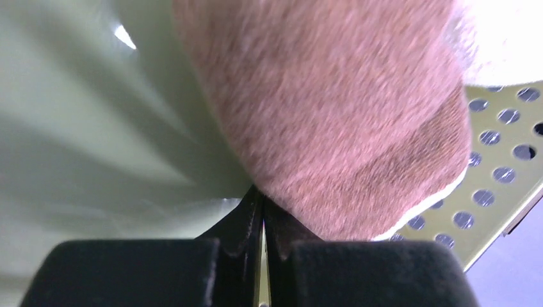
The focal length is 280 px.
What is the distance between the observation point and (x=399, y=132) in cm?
11.1

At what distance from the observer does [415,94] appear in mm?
106

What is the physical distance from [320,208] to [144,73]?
83 millimetres

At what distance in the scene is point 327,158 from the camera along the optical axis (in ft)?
0.35

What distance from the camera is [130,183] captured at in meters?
0.11

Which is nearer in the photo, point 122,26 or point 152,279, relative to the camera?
point 152,279

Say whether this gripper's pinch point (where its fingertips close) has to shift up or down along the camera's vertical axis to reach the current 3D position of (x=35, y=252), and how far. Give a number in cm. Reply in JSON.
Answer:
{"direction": "down", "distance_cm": 1.8}

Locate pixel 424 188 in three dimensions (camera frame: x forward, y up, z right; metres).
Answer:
(0.120, -0.014, 0.069)

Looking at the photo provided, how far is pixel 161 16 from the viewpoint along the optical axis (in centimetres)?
8.9

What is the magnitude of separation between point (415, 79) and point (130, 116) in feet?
0.35

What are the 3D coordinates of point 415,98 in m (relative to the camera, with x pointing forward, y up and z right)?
(0.107, 0.022, 0.058)

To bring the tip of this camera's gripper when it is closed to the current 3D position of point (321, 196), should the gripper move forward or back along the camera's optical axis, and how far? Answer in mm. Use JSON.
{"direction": "back", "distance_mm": 38}

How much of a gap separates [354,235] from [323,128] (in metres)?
0.05

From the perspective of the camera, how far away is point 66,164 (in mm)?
96

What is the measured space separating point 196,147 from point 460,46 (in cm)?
11.7

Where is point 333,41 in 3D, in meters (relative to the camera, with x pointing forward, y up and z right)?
(0.088, 0.037, 0.022)

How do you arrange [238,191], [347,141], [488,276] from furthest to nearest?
[488,276], [238,191], [347,141]

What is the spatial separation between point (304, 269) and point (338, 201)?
87 mm

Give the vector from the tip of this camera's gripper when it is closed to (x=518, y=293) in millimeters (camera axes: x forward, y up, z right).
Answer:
(608, -362, 700)

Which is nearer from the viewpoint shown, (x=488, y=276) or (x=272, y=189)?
(x=272, y=189)

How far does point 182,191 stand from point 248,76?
65mm

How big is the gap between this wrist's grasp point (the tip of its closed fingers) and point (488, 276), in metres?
0.97

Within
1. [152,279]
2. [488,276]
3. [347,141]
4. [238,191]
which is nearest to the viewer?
[152,279]

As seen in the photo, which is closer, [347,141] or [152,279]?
[152,279]

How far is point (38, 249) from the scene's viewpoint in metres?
0.10

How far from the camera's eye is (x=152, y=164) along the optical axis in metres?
0.11

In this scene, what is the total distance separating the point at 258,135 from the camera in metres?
0.10
